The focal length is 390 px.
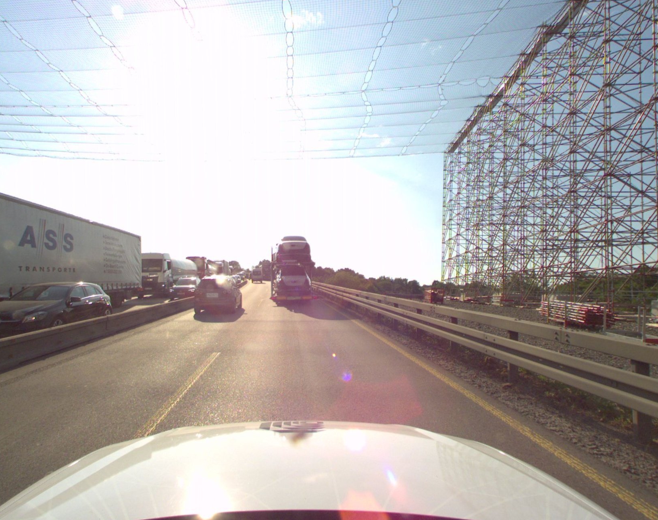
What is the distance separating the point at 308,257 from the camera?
21.2 m

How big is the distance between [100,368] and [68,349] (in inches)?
104

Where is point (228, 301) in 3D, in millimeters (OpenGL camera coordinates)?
(-4022, -1602, -15113)

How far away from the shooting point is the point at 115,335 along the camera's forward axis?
991 centimetres

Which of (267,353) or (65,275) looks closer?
(267,353)

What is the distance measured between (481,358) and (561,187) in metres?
26.3

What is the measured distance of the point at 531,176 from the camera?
2629cm

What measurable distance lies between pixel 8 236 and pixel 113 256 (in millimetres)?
7545

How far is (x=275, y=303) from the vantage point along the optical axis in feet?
70.4

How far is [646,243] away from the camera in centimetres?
2072

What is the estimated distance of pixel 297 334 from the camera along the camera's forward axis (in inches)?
405

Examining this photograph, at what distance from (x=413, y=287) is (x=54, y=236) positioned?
79.3 feet

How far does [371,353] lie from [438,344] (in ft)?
4.61

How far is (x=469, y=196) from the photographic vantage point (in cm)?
3676

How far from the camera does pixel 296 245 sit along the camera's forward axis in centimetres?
2024

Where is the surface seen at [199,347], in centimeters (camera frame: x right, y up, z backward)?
(-282, -189, -822)

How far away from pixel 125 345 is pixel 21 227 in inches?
253

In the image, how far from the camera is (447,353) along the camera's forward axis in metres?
7.58

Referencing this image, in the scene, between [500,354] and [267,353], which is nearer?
[500,354]

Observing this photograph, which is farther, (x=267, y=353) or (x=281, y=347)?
(x=281, y=347)

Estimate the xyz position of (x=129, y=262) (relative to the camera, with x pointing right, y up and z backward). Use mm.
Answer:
(-10878, -138, -20288)

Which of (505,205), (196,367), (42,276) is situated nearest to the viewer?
(196,367)

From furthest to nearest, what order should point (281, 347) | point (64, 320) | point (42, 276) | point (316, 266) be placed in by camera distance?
point (316, 266) → point (42, 276) → point (64, 320) → point (281, 347)
